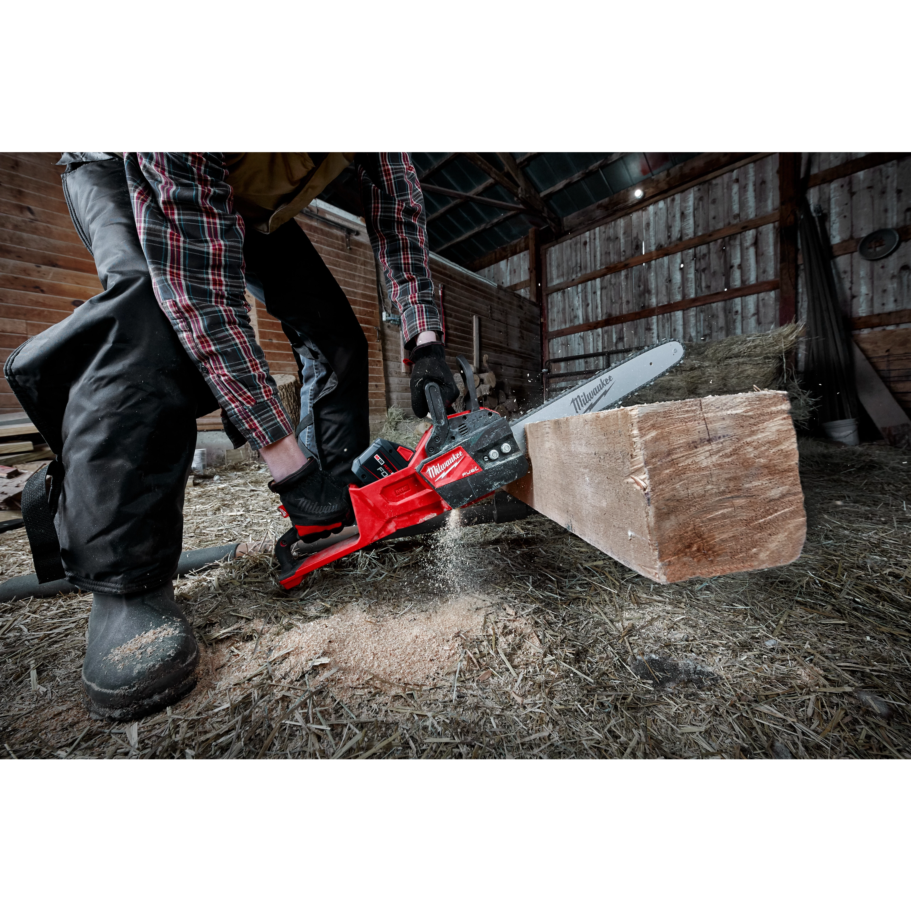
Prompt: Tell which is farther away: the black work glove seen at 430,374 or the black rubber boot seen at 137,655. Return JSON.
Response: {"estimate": "black work glove"}

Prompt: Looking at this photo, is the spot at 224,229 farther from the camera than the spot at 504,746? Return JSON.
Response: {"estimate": true}

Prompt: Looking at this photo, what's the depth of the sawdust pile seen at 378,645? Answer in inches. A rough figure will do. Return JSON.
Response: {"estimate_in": 29}

